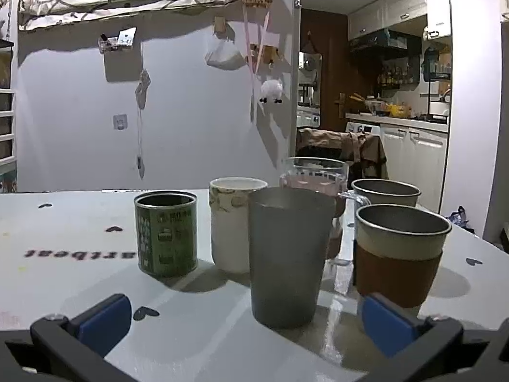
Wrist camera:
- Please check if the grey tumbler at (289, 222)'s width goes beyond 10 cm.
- no
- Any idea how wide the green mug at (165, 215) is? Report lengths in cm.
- Maybe 6.6 cm.
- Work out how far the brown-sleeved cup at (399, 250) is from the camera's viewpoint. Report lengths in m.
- 0.250 m.
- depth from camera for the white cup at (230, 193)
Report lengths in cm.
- I'd estimate 36.3 cm.
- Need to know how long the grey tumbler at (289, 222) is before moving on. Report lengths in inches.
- I'd put the grey tumbler at (289, 222) at 4.9 in.
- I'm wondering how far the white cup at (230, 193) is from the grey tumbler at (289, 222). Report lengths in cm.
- 11.0 cm
